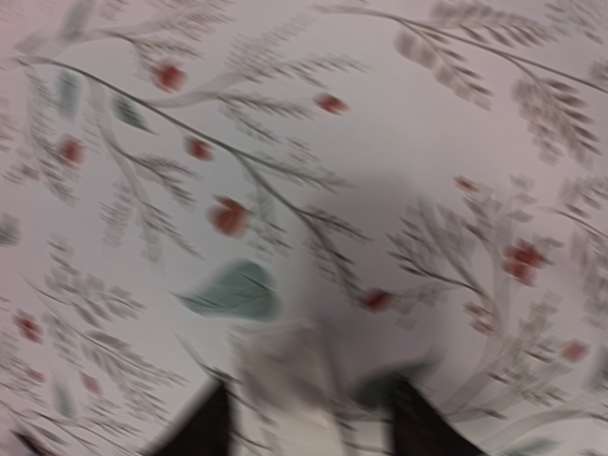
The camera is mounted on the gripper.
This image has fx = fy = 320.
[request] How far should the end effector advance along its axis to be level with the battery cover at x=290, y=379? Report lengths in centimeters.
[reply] 0.7
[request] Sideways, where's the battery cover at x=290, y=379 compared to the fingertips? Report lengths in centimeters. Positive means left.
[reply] +0.6
